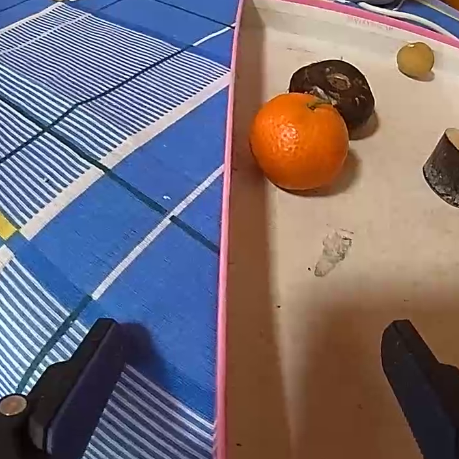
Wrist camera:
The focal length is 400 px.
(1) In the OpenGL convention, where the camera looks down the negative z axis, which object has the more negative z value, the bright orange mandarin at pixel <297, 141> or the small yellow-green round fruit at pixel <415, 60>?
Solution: the small yellow-green round fruit
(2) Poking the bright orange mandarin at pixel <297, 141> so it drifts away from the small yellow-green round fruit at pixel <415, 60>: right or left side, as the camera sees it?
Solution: right
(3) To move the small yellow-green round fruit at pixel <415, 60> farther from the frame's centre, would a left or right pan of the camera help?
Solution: left
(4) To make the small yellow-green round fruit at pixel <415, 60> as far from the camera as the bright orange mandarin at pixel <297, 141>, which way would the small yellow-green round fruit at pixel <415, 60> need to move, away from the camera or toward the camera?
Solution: toward the camera
